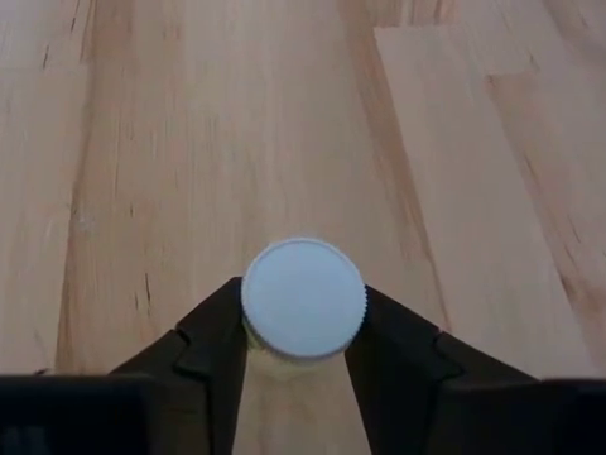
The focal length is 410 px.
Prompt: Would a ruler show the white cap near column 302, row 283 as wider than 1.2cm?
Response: yes

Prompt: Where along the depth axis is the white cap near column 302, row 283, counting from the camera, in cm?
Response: I'd estimate 8.5cm.

